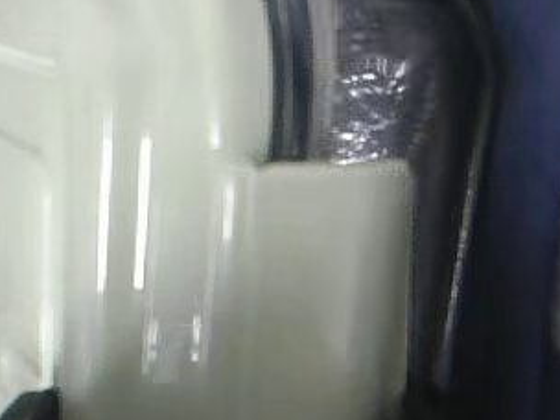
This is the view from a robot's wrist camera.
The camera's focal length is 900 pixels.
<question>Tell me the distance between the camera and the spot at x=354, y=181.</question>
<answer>0.088 m.</answer>
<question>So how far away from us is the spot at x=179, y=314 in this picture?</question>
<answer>0.092 m.</answer>
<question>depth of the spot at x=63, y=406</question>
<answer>0.105 m.</answer>
